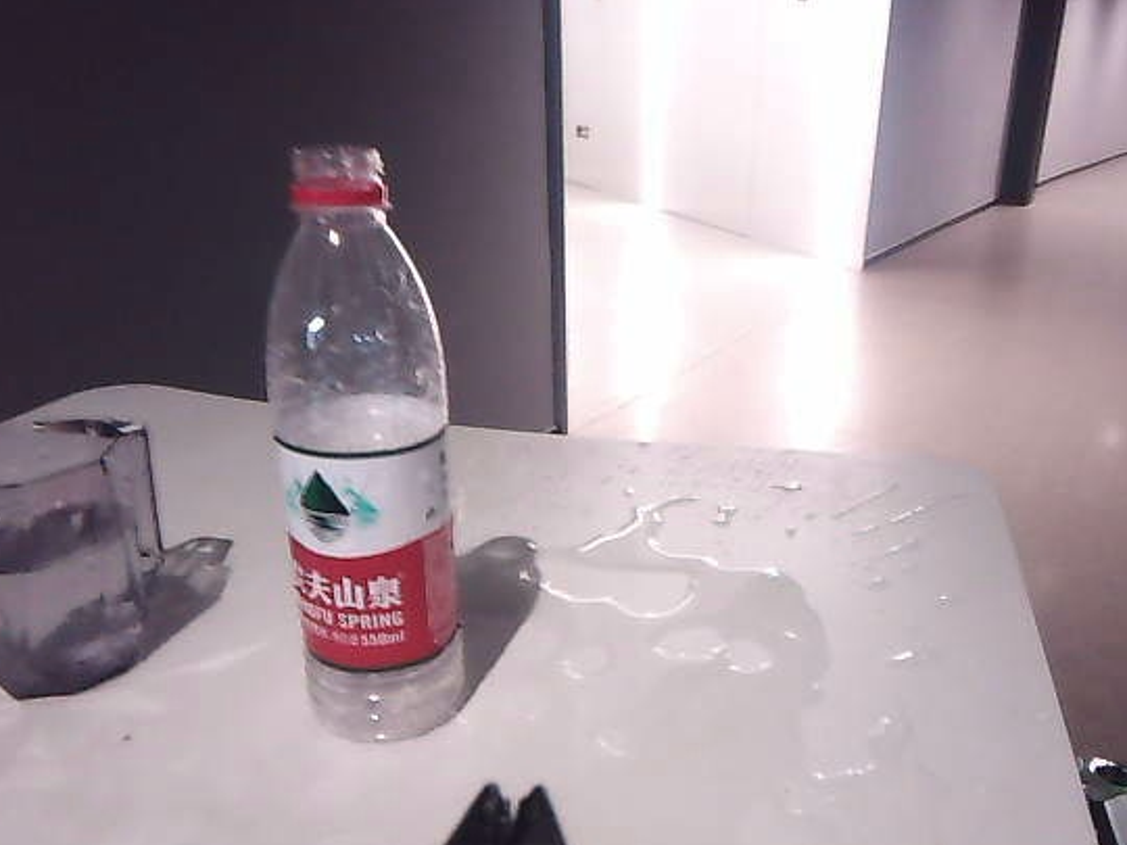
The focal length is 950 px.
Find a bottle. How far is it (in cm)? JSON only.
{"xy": [357, 387], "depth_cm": 32.8}
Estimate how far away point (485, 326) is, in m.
2.549
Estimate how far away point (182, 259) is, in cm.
164.4
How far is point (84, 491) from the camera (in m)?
0.394
